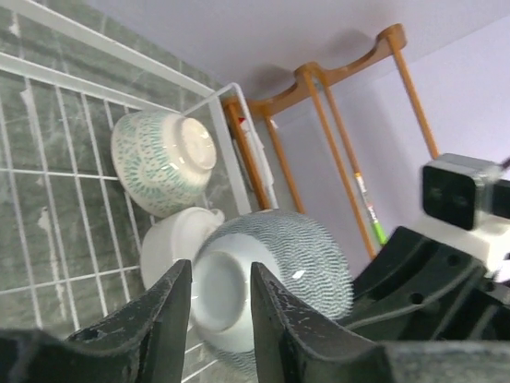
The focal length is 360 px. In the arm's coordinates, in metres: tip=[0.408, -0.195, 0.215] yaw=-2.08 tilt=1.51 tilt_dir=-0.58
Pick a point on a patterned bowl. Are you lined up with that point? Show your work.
Patterned bowl: pixel (164, 152)
Spot straight below the gripper: (2, 348)
Gap right in the picture ≈ 0.041 m
Gap up in the picture ≈ 0.167 m
Picture right, in the arm's axes = (cos(yaw), sin(yaw)) = (cos(-2.08), sin(-2.08)) = (-0.487, -0.873)
Picture up, in the arm's axes = (-sin(yaw), cos(yaw)) = (0.873, -0.487)
Move = gap right · picture right + gap up · picture up = 0.041 · (-0.487, -0.873) + 0.167 · (0.873, -0.487) = (0.126, -0.117) m
Goal = tip + move = (0.408, -0.195) + (0.126, -0.117) = (0.534, -0.312) m
Distance to move = √(0.126² + (-0.117)²) = 0.172 m
Lined up (within 0.02 m)? 0.172 ≥ 0.02, so no
